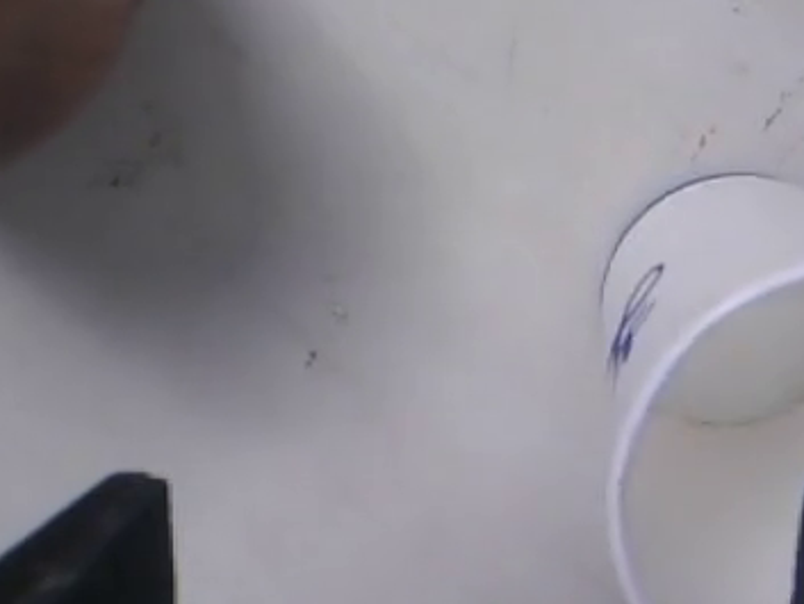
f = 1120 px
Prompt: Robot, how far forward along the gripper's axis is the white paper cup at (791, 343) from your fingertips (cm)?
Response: 10.2 centimeters

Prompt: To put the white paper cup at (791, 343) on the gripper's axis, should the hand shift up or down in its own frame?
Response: down

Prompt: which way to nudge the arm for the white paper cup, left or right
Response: right

